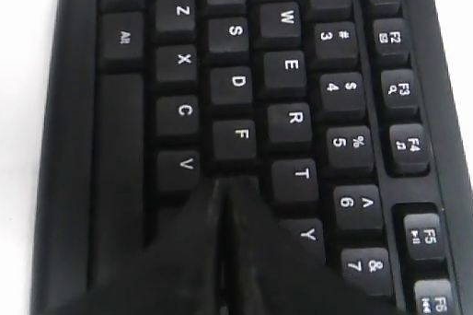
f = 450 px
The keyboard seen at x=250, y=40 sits 7.4 centimetres from the gripper's fingertips.
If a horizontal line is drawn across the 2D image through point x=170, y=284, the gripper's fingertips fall above it.
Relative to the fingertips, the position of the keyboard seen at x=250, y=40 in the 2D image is higher.
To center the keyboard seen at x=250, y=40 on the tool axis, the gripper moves 1.1 centimetres to the right and 3.9 centimetres up.
